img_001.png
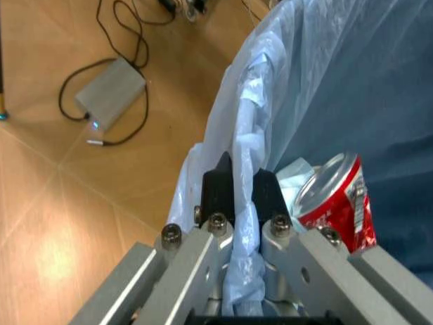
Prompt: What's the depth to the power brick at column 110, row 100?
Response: 881 mm.

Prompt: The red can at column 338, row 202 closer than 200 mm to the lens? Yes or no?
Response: Yes.

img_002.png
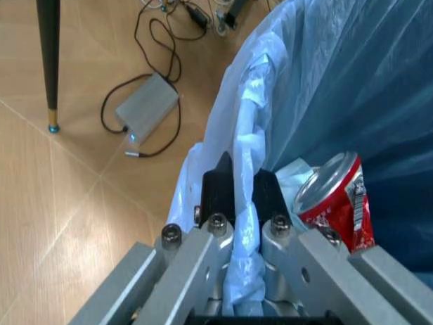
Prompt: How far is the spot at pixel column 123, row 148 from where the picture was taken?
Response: 891 mm.

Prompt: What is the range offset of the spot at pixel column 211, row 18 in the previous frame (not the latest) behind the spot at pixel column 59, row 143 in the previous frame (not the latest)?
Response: 652 mm.

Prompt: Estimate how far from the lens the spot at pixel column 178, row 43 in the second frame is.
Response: 1214 mm.

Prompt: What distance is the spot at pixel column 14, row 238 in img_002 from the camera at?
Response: 671 mm.

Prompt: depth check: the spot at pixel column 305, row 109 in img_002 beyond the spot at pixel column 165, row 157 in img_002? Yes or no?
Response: No.

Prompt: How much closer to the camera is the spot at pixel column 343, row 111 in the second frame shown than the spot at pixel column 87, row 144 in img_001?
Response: 639 mm.

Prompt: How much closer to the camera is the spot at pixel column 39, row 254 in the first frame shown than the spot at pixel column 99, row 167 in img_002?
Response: 172 mm.

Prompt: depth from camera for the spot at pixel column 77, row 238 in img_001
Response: 716 mm.

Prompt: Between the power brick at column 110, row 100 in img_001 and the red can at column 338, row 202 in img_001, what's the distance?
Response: 892 mm.

